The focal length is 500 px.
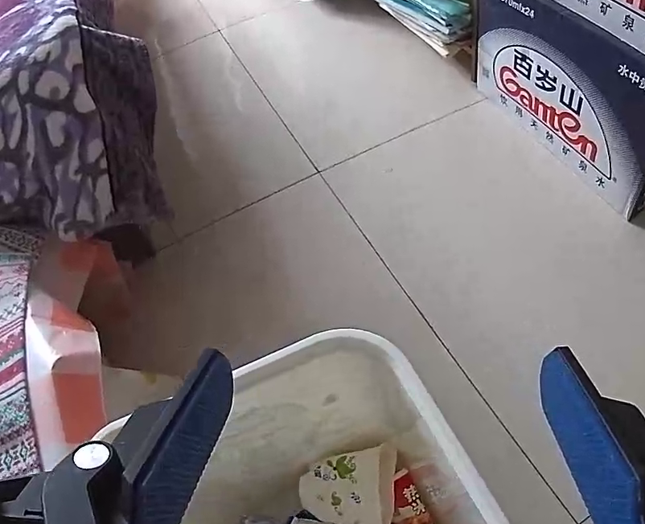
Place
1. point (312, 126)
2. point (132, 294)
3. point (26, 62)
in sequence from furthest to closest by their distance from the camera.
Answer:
point (312, 126) > point (132, 294) > point (26, 62)

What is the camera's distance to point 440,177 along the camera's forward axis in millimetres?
700

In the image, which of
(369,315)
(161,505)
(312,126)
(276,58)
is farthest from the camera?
(276,58)

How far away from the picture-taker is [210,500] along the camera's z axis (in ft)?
1.312

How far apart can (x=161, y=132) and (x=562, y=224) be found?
0.712 metres

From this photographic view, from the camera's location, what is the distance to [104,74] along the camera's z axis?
49.9 cm

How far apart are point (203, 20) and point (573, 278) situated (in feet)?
3.470

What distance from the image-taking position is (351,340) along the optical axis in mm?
291

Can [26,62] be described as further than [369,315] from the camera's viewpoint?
No

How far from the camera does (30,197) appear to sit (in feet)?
1.557

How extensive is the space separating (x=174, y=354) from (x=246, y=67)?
619mm

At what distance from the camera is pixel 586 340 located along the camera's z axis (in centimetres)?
52.2

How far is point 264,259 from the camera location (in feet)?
2.192

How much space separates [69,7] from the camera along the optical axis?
0.509 metres

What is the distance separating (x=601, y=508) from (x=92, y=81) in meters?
0.567

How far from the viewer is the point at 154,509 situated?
75 mm

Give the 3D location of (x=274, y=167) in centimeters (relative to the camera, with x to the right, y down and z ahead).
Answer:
(-7.6, -14.7, 76.7)

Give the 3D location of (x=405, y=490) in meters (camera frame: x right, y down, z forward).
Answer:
(0.068, 0.205, 0.405)

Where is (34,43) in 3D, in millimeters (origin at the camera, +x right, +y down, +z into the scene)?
(-333, -234, 451)

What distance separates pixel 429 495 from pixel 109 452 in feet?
1.269

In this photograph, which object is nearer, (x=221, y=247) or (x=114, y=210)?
(x=114, y=210)

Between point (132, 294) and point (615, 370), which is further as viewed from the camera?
point (132, 294)

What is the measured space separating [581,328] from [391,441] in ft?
0.937
